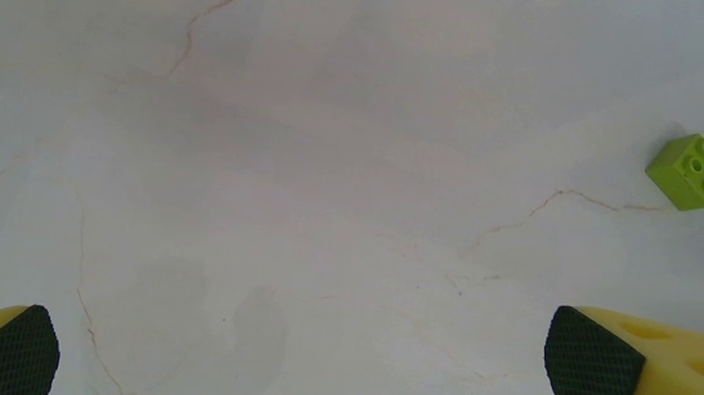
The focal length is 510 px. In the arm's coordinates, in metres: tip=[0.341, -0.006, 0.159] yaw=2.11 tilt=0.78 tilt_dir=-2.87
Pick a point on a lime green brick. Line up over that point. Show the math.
Lime green brick: at (676, 170)
Going straight down, the gripper lands at: (220, 313)
Offset right in the picture ~ 0.253 m
Offset up in the picture ~ 0.075 m
Picture right, in the arm's axes = (cos(yaw), sin(yaw)) = (cos(2.11), sin(2.11)) = (-0.513, 0.858)
Picture up, in the arm's axes = (-sin(yaw), cos(yaw)) = (-0.858, -0.513)
Move = offset right * picture right + offset up * picture up = 0.253 * (-0.513, 0.858) + 0.075 * (-0.858, -0.513) = (-0.194, 0.179) m
Goal = tip + move = (0.341, -0.006) + (-0.194, 0.179) = (0.147, 0.173) m
Length of the move = sqrt((-0.194)**2 + 0.179**2) = 0.264 m
Lined up before the move (within 0.02 m)? 0.264 >= 0.02, so no
